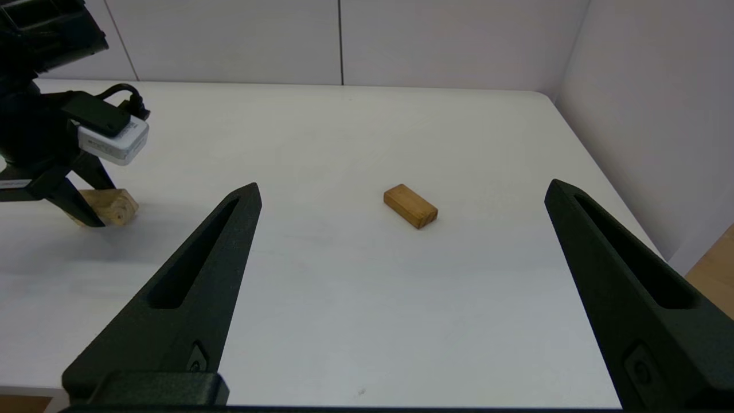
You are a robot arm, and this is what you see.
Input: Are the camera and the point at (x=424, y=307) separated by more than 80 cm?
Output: nope
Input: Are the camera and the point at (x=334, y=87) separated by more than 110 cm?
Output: nope
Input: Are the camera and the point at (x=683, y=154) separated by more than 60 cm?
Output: nope
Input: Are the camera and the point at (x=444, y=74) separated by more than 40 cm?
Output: yep
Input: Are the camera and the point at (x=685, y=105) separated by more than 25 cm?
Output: yep
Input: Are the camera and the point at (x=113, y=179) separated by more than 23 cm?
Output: yep
